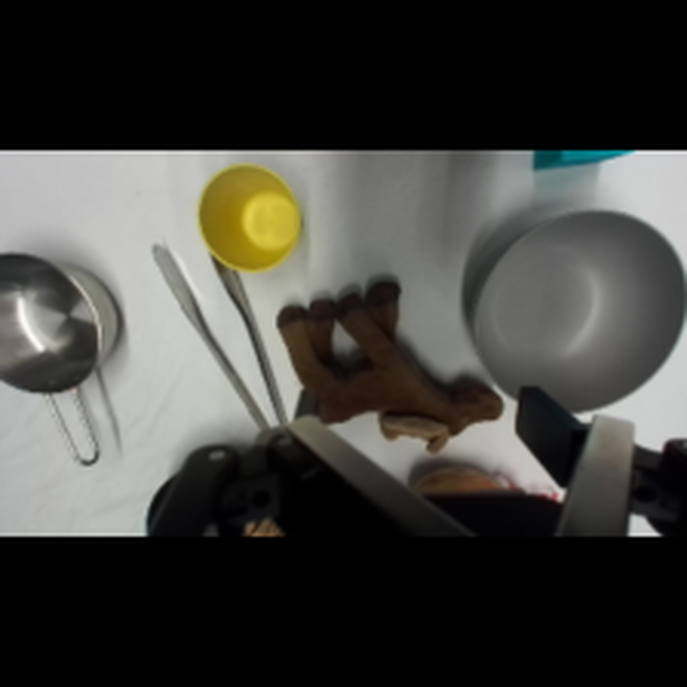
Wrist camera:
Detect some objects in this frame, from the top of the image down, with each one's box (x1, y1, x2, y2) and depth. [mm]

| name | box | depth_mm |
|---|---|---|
| yellow cup | [199, 166, 301, 273] | 350 |
| gray bowl | [472, 212, 687, 411] | 360 |
| metal tongs | [153, 245, 270, 429] | 366 |
| stainless steel measuring cup | [0, 255, 120, 466] | 383 |
| brown moose plush toy | [279, 282, 503, 454] | 343 |
| brown round object | [414, 466, 509, 497] | 396 |

